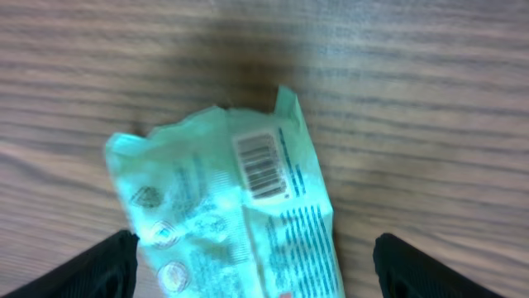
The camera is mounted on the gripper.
viewer distance to the green wipes pack (inches): 4.0
the green wipes pack L-R distance from jaws (inches; count left as positive): 0.6
